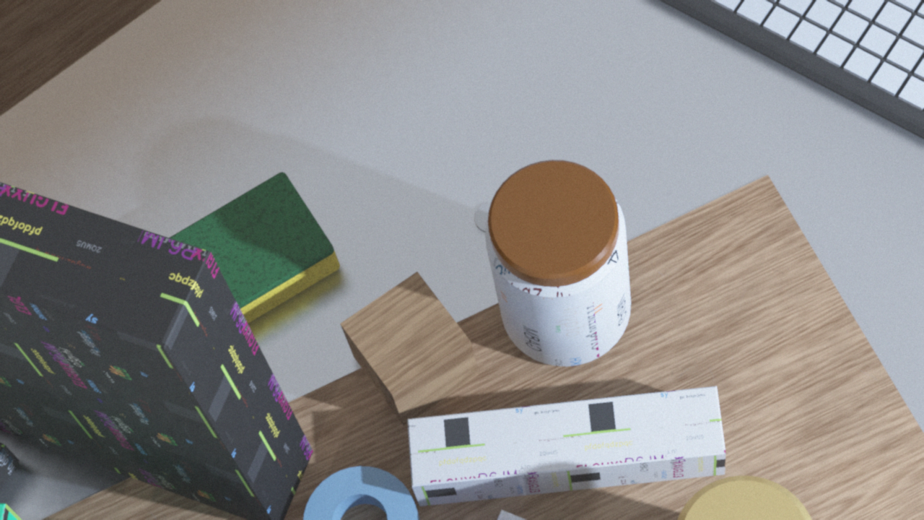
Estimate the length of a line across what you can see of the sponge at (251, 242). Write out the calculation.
True span ≈ 6.9 cm
Endpoints: (228, 203), (286, 300)
Span in pixels = √((286 − 228)² + (300 − 203)²) = 113 px
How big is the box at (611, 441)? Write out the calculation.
True span ≈ 17.6 cm
Endpoints: (411, 463), (722, 430)
Span in pixels = √((722 − 411)² + (463 − 430)²) = 313 px
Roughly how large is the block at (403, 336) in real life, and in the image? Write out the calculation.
True span ≈ 7.3 cm
Endpoints: (377, 298), (445, 397)
Span in pixels = √((445 − 377)² + (397 − 298)²) = 120 px
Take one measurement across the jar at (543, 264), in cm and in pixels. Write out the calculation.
True span ≈ 7.4 cm
Endpoints: (492, 271), (626, 254)
Span in pixels = √((626 − 492)² + (271 − 254)²) = 135 px
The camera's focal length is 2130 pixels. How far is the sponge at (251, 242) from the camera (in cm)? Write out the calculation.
Depth = focal length × true span / span in pixels = 2130 × 6.9 / 113 = 130.1 cm
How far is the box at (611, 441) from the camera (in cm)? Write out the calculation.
Depth = focal length × true span / span in pixels = 2130 × 17.6 / 313 = 119.8 cm
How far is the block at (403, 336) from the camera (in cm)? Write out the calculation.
Depth = focal length × true span / span in pixels = 2130 × 7.3 / 120 = 129.6 cm
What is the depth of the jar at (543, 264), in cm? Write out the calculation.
Depth = focal length × true span / span in pixels = 2130 × 7.4 / 135 = 116.8 cm
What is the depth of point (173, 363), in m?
0.986
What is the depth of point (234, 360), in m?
1.068
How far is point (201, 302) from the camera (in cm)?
99.6
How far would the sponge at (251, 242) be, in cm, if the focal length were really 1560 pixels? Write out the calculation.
Depth = focal length × true span / span in pixels = 1560 × 6.9 / 113 = 95.3 cm
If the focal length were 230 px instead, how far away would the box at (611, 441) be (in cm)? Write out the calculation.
Depth = focal length × true span / span in pixels = 230 × 17.6 / 313 = 12.9 cm
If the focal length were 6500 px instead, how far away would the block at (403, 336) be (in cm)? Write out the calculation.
Depth = focal length × true span / span in pixels = 6500 × 7.3 / 120 = 395.4 cm
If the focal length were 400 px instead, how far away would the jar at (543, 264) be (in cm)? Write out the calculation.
Depth = focal length × true span / span in pixels = 400 × 7.4 / 135 = 21.9 cm
